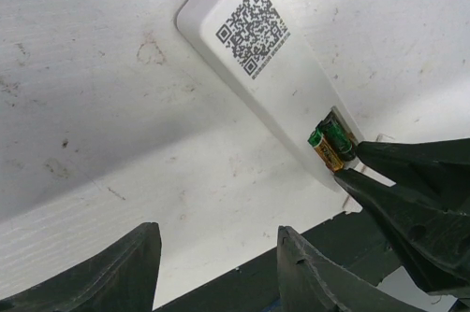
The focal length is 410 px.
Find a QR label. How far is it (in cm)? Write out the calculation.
Position in the image: (255, 31)
Opposite edges: (234, 57), (274, 9)
Span in the image = sqrt((274 - 234)**2 + (57 - 9)**2) = 62 px
Real span ~ 2.5 cm
Distance = focal length * real span / span in the image = 410 * 2.5 / 62 = 16.5 cm
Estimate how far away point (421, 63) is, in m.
0.275
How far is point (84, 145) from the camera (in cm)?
16.3
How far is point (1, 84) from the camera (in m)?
0.135
